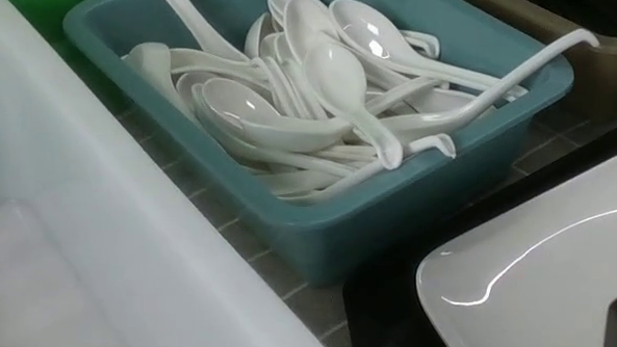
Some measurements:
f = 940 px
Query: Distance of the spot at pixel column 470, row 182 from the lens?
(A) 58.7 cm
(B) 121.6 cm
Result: A
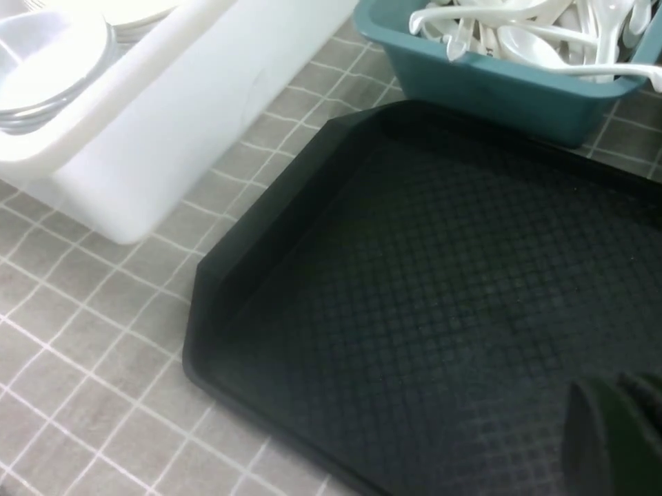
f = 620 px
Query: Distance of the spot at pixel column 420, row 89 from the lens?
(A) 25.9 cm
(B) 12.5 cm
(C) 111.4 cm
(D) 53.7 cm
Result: D
